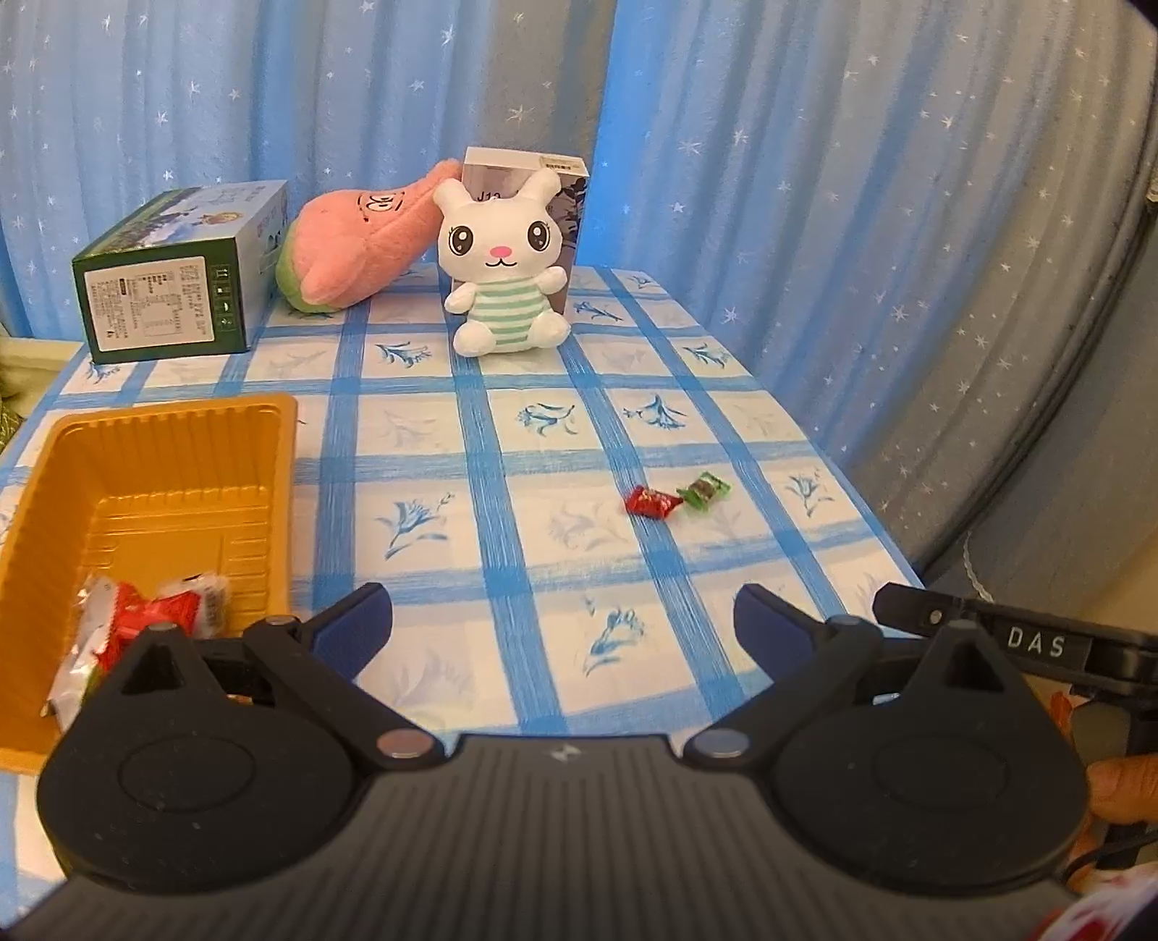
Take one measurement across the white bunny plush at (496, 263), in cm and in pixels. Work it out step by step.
Physical span ≈ 11.4 cm
Opposite edges: (443, 268), (557, 258)
Span in the image = sqrt((557 - 443)^2 + (268 - 258)^2) = 114 px
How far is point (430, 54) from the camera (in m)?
0.609
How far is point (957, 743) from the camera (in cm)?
4.9
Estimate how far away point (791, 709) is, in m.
0.065
